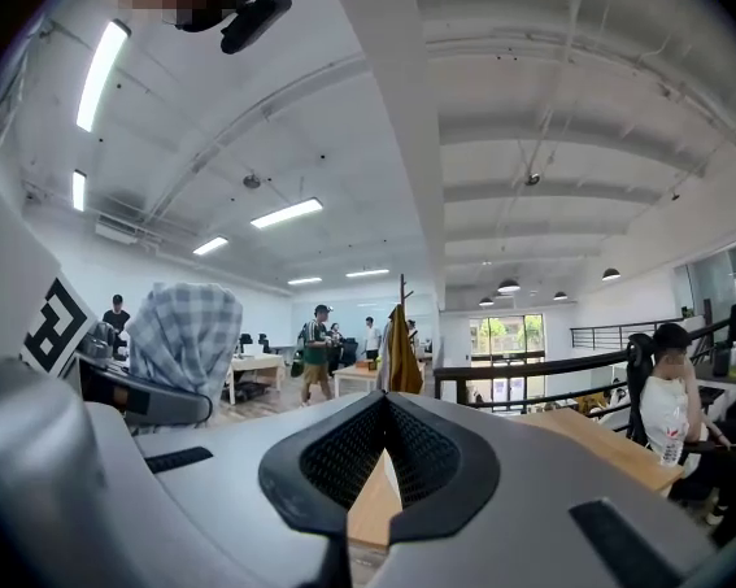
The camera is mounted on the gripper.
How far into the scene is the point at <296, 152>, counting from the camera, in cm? Roughly 239 cm from the viewpoint.
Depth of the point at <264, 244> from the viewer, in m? The depth is 5.16 m.
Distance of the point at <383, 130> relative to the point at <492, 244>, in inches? approx 169 in
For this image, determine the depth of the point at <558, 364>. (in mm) Roughly 860 mm from the viewpoint.
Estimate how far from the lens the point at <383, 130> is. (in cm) I'd say 208 cm.
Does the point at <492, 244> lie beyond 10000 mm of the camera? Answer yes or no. No
